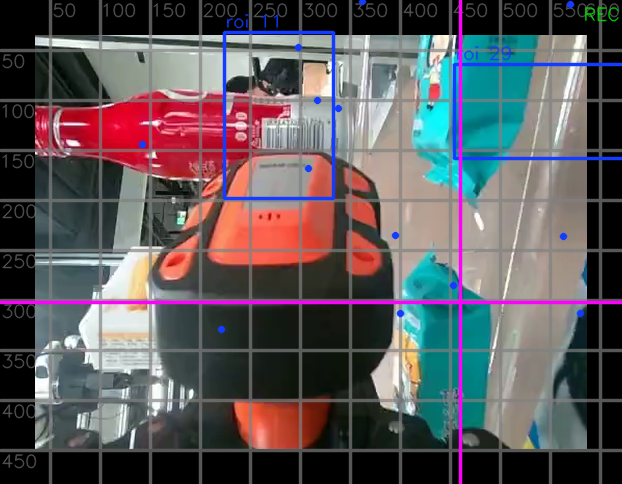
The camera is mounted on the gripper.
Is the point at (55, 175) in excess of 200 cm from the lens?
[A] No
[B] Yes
B
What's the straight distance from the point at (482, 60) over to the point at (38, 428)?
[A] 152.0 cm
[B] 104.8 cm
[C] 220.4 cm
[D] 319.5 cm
B
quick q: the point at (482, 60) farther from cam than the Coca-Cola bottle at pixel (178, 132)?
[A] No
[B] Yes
A
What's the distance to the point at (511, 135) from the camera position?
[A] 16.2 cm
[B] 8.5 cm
A
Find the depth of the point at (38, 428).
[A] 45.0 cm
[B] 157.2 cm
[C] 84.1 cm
C
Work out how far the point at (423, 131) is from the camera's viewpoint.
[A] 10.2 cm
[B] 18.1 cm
B
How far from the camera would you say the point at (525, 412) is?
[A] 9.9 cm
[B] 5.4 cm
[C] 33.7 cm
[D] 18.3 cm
D
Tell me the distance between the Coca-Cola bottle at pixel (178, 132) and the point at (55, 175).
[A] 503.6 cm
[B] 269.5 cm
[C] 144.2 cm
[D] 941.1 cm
A
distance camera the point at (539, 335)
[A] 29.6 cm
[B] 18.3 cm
B
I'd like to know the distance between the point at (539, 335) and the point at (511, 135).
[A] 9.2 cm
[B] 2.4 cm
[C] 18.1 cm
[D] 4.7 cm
A
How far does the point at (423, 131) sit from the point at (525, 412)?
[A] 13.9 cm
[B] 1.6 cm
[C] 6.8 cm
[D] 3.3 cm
A
